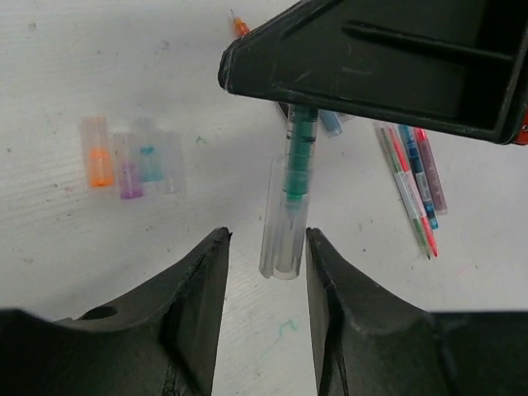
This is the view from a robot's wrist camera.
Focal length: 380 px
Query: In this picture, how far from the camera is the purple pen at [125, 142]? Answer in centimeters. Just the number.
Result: 22.8
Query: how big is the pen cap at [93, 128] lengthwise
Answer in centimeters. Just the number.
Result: 4.0
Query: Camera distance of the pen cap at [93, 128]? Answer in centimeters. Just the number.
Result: 21.9
